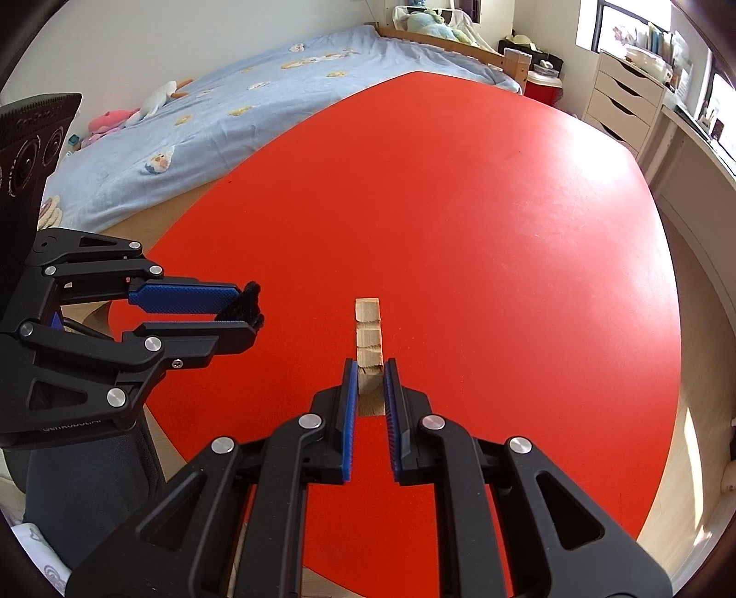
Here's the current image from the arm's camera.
Input: Please tell me the depth of the notched wooden strip at pixel 368,327 as seen from the camera. In m, please.
Output: About 0.137 m.
Input: Estimate the camera's range to pixel 445,152. In m, please.
Output: About 0.278 m from the camera.
Input: Estimate how far from the lens pixel 444,314 is. In m, please.
Output: About 0.180 m from the camera.
